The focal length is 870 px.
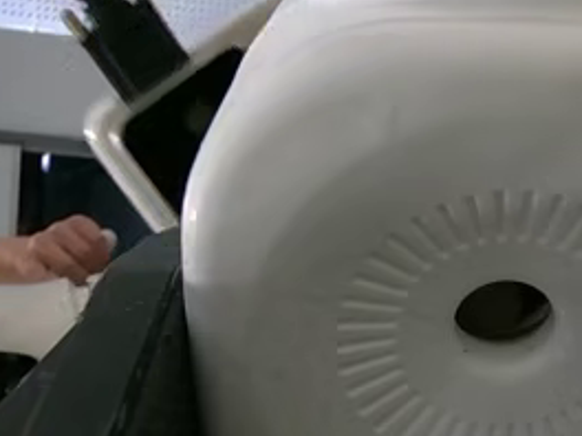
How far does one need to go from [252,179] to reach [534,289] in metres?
0.03

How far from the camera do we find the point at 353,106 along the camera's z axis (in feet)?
0.22

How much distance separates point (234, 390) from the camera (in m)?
0.08

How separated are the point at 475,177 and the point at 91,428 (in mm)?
34

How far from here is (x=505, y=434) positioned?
7.9 centimetres

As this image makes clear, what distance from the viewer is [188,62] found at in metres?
0.23

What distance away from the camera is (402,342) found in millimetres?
76

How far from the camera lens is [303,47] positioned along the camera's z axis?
6.9cm

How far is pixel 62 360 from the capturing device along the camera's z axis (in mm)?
73

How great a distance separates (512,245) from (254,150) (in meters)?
0.02

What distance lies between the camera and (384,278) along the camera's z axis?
72mm

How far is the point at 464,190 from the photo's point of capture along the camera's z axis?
0.07 metres

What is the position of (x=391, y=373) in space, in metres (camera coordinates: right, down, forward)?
(0.009, 0.014, 0.077)

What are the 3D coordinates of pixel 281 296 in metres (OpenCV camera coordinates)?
(-0.001, 0.007, 0.073)

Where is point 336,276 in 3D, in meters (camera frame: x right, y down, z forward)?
(0.004, 0.005, 0.072)

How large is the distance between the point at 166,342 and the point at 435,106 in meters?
0.03
